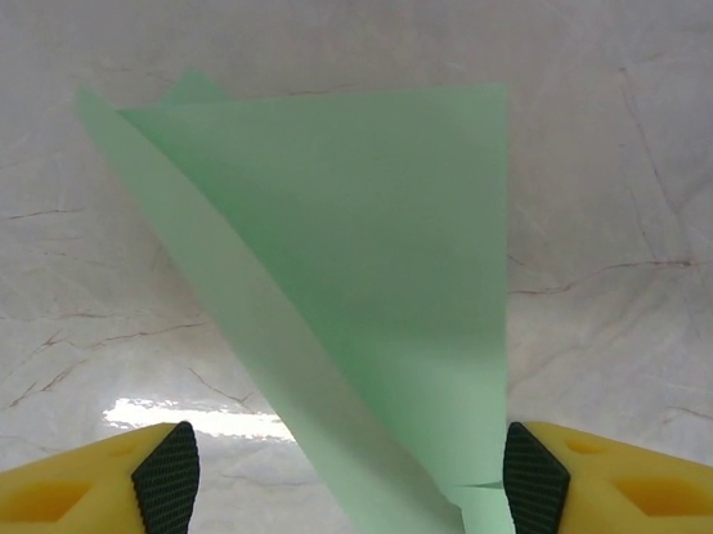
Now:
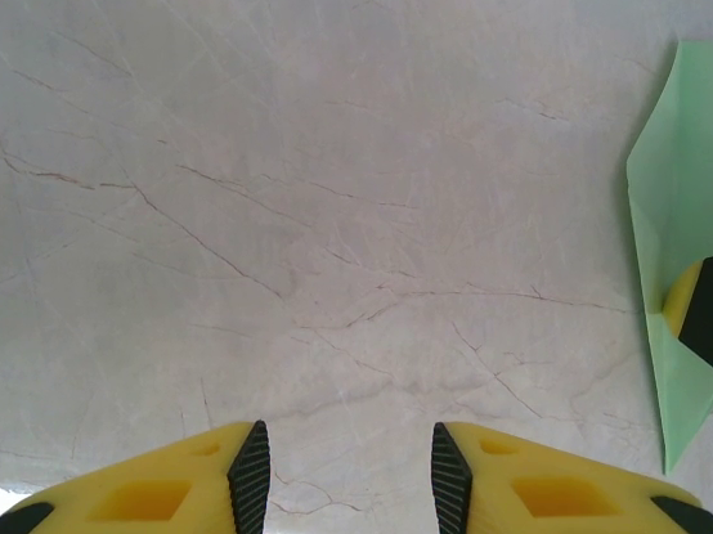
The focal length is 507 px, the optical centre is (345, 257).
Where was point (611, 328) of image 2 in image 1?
[509, 324]
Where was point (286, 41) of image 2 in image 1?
out of view
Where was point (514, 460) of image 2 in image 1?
on the gripper
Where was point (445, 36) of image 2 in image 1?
out of view
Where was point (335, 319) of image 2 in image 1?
out of view
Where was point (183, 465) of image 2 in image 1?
on the gripper
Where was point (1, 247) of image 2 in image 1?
out of view
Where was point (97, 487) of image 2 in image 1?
on the gripper
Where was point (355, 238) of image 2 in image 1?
out of view
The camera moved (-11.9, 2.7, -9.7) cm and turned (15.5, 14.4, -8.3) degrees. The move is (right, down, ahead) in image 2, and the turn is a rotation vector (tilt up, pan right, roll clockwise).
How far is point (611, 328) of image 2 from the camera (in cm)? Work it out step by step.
In image 1: (509, 324)
Lens distortion: small
Corrected for the turn = (509, 324) rotated by (-15.5, -14.4, 8.3) degrees = (362, 481)
Shift in x = 362 - 611 = -249 px
Pixels from centre = 362 - 345 = 17 px
Depth = (focal length * move right - pixels from centre * move ahead) / shift = (507 * (-11.9) - 17 * (-9.7)) / (-249) = (-6033.3 - (-164.9)) / (-249) = -5868.4 / (-249) = 23.6 cm
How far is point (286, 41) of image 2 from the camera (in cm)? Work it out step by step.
In image 1: out of view, so can't triangulate
Depth by eye: about 18.1 cm
